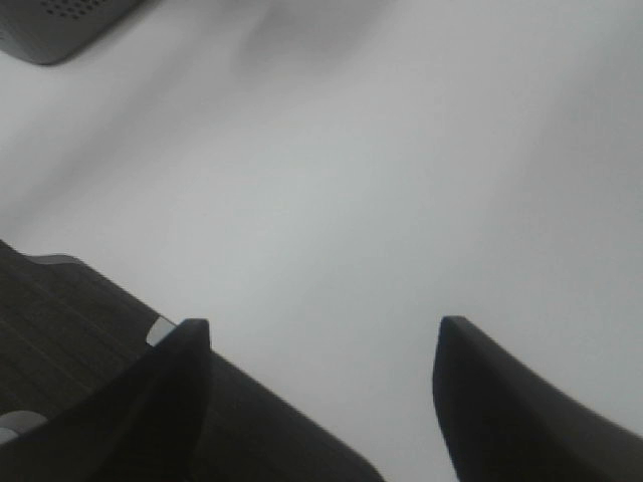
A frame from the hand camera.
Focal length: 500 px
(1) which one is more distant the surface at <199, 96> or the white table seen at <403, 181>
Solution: The surface at <199, 96>
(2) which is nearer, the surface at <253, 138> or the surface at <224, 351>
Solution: The surface at <224, 351>
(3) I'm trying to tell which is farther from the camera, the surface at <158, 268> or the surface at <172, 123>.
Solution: The surface at <172, 123>
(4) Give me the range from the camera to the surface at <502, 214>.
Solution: 15.5 inches
